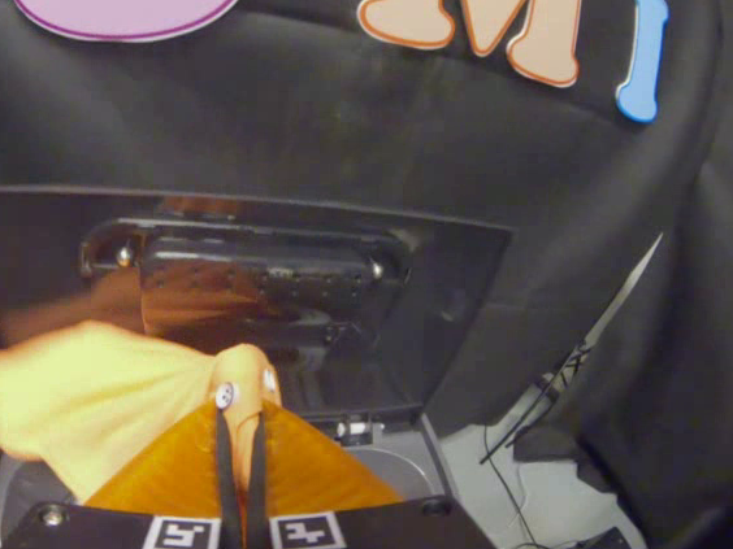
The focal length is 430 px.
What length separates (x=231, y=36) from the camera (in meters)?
0.326

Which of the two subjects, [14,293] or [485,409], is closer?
[14,293]

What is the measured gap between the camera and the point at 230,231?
219 mm

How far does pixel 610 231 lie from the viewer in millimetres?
672

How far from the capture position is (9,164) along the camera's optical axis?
33.9 centimetres

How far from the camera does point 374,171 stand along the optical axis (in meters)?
0.467

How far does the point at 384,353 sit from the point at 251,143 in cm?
27.3

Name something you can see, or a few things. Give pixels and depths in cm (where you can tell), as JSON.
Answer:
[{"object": "washing machine", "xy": [404, 458], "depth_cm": 33.7}, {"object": "pale orange-yellow cloth", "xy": [86, 405]}]

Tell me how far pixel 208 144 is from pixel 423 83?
24.2 cm

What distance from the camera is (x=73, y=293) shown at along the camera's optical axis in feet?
0.687

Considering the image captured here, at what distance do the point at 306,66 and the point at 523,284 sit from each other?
0.507 meters

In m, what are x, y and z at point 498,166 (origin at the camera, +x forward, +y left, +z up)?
(0.513, -0.175, 0.149)

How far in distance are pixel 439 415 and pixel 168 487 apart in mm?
908

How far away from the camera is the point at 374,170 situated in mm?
467

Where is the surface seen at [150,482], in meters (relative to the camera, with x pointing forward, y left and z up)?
(0.081, 0.046, -0.059)

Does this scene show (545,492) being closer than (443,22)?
No

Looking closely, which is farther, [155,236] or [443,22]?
[443,22]

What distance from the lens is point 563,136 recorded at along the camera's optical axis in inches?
20.32
